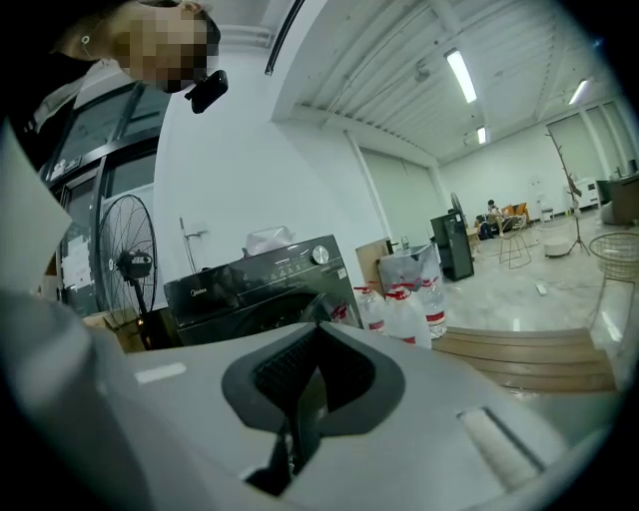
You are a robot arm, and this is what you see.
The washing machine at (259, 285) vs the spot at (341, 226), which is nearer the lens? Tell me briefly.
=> The washing machine at (259, 285), by the look of it.
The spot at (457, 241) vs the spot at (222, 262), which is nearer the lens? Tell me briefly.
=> The spot at (222, 262), by the look of it.
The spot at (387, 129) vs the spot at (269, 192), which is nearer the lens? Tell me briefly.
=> The spot at (269, 192), by the look of it.
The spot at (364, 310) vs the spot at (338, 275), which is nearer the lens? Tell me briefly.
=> The spot at (338, 275), by the look of it.
